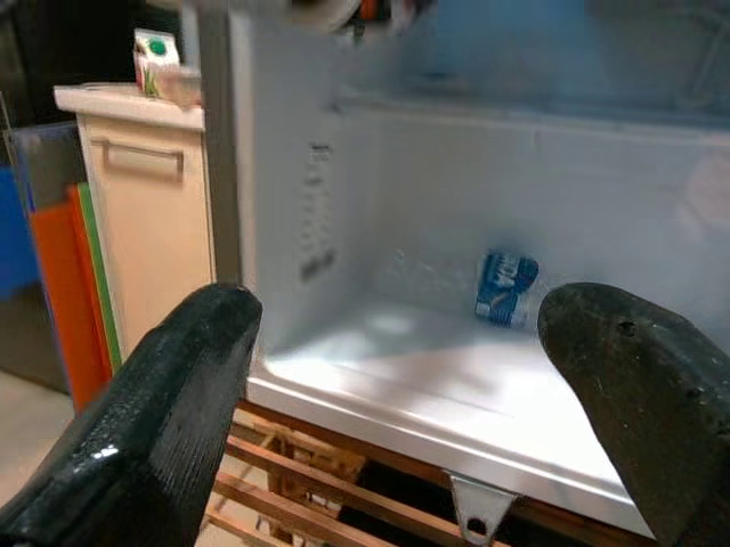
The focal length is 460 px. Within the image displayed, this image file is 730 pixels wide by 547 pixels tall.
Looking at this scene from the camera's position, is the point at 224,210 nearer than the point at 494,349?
Yes

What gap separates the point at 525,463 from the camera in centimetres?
29.1

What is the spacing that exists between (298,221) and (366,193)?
11.7cm

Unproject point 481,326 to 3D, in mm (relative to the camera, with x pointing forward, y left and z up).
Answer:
(425, -108, -55)

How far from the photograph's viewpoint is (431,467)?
31.9 cm

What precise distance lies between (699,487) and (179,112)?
87.4 cm

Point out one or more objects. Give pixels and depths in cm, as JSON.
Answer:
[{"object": "carton", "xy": [154, 51], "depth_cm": 83.1}]

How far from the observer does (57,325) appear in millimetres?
1005

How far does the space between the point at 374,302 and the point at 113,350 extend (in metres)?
0.936

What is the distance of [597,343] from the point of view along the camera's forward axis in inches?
3.22

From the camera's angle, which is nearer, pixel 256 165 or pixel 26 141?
pixel 256 165

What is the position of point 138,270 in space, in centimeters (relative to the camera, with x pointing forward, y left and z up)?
(99.8, 49.4, -0.7)

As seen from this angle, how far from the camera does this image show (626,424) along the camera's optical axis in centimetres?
7.6

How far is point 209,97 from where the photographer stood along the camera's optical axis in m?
0.275

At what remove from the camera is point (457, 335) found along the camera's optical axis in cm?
41.1

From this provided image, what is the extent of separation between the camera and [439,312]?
1.451ft

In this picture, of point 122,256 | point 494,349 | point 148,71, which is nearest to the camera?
point 494,349

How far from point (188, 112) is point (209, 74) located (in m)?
0.583
